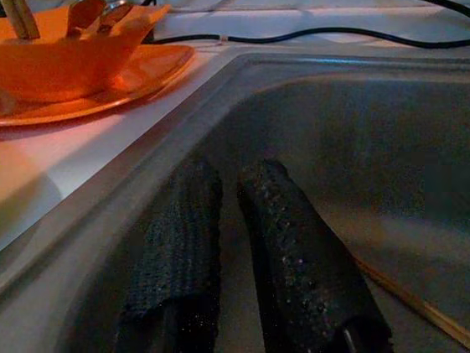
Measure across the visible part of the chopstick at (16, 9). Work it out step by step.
Actual size ≈ 1.4 cm
Opposite edges: (5, 14), (28, 5)
Apparent size = sqrt((28 - 5)^2 + (14 - 5)^2) = 25 px
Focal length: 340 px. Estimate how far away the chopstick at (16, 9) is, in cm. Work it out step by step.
Depth = focal length * actual size / apparent size = 340 * 1.4 / 25 = 19.0 cm
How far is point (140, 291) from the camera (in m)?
0.06
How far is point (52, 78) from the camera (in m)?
0.24
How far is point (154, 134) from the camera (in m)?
0.21
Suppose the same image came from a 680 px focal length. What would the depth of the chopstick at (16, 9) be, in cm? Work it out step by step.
Depth = focal length * actual size / apparent size = 680 * 1.4 / 25 = 38.1 cm
